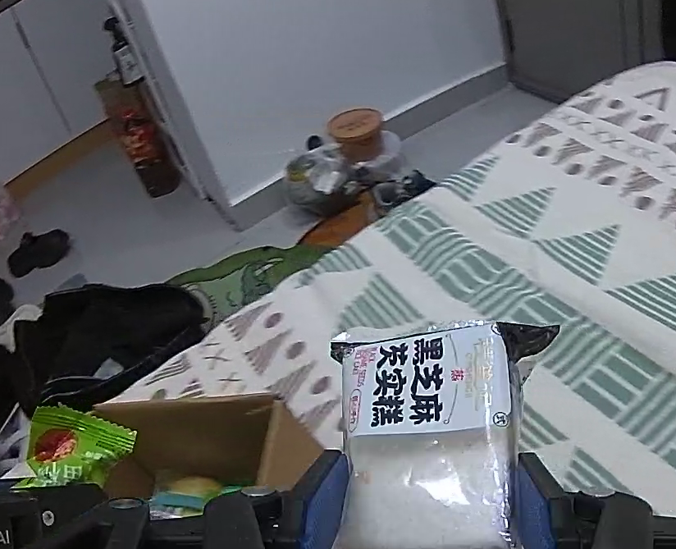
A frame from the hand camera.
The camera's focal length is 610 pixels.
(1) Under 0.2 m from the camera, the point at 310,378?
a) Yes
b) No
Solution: b
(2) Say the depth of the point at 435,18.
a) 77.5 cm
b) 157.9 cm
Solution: b
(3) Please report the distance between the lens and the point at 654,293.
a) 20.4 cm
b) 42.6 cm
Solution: b
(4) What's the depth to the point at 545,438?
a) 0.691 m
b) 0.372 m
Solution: b
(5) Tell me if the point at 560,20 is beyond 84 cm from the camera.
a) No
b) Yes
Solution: b
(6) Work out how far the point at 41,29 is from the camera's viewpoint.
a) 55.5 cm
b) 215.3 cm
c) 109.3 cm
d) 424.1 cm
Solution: b
